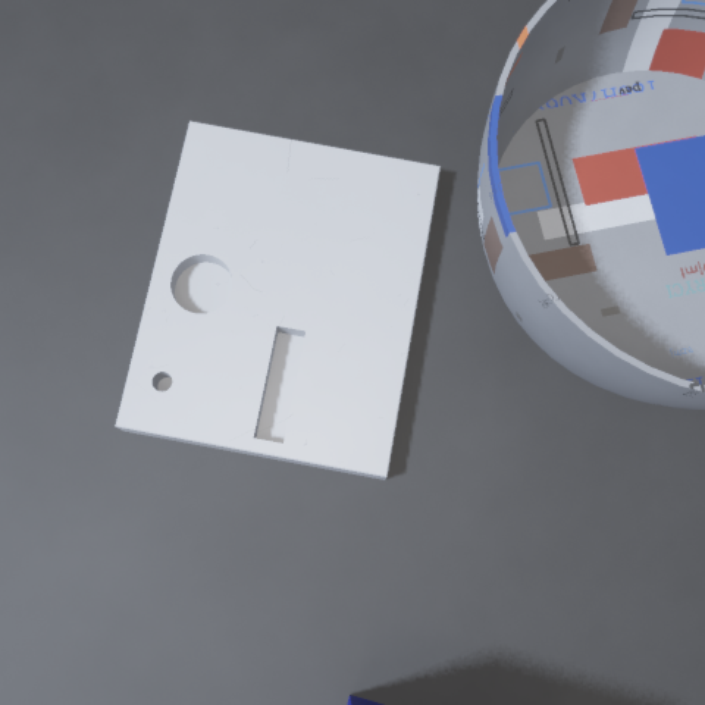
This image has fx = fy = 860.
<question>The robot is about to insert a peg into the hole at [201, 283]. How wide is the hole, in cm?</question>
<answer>2.6</answer>
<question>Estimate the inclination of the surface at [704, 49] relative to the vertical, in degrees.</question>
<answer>14</answer>
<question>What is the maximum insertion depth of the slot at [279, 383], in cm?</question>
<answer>1.1</answer>
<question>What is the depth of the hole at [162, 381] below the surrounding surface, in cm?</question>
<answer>1.2</answer>
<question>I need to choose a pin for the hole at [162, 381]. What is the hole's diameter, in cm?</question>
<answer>0.8</answer>
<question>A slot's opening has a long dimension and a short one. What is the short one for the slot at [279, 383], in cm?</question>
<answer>1.2</answer>
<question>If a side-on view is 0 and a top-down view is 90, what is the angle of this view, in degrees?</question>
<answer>77</answer>
